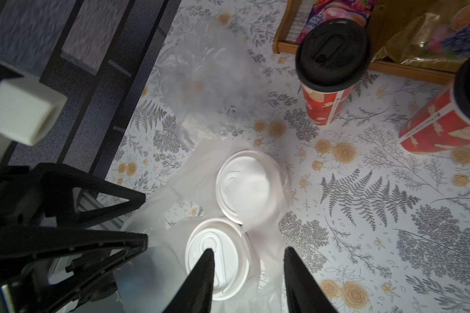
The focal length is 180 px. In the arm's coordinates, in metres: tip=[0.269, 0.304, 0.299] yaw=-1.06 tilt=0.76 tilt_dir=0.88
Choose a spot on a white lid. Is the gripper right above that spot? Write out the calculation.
White lid: pixel (229, 257)
Spot straight below the gripper: (292, 217)
Error right in the picture ≈ -0.058 m
Error up in the picture ≈ -0.032 m
Picture right, in the arm's axes = (cos(yaw), sin(yaw)) = (cos(-1.06), sin(-1.06)) = (0.489, -0.872)
Picture up, in the arm's axes = (-sin(yaw), cos(yaw)) = (0.872, 0.489)
Move = error right * picture right + error up * picture up = -0.058 * (0.489, -0.872) + (-0.032) * (0.872, 0.489) = (-0.056, 0.035) m
New position = tip + move = (0.269, 0.304) + (-0.056, 0.035) = (0.213, 0.339) m
Length of the move = sqrt((-0.056)^2 + 0.035^2) = 0.066 m
Lined up (within 0.02 m)? 0.066 >= 0.02, so no
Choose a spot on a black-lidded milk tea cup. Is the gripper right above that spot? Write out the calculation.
Black-lidded milk tea cup: pixel (333, 54)
Spot straight below the gripper: (292, 217)
Error right in the picture ≈ 0.071 m
Error up in the picture ≈ 0.188 m
Picture right, in the arm's axes = (cos(yaw), sin(yaw)) = (cos(-1.06), sin(-1.06)) = (0.489, -0.872)
Picture up, in the arm's axes = (-sin(yaw), cos(yaw)) = (0.872, 0.489)
Move = error right * picture right + error up * picture up = 0.071 * (0.489, -0.872) + 0.188 * (0.872, 0.489) = (0.199, 0.030) m
New position = tip + move = (0.269, 0.304) + (0.199, 0.030) = (0.468, 0.334) m
Length of the move = sqrt(0.199^2 + 0.030^2) = 0.201 m
Lined up (within 0.02 m)? 0.201 >= 0.02, so no
